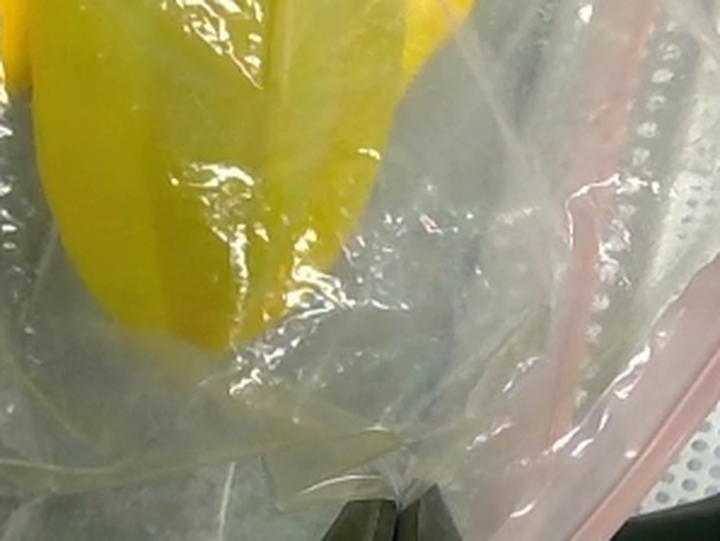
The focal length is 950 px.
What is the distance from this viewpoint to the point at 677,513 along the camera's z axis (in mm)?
225

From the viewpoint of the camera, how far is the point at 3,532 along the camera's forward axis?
22.0 centimetres

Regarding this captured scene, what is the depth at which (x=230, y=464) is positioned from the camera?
278mm

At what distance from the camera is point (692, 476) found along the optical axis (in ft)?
1.632
